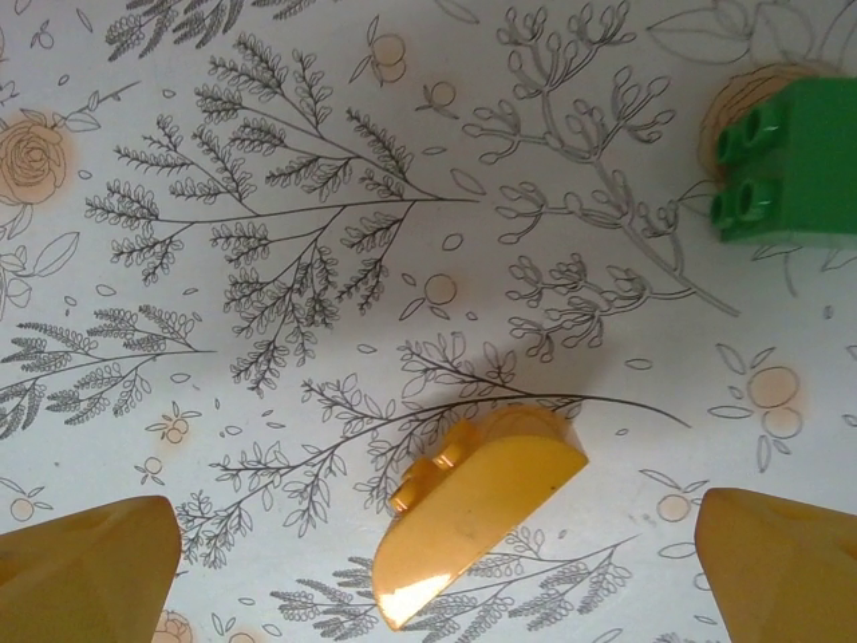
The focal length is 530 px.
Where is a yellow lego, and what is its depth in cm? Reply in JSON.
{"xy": [498, 468], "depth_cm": 11.9}
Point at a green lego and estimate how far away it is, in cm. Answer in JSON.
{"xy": [786, 157], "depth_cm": 10.8}
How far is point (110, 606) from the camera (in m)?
0.07
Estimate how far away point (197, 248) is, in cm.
16.0
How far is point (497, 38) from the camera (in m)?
0.14
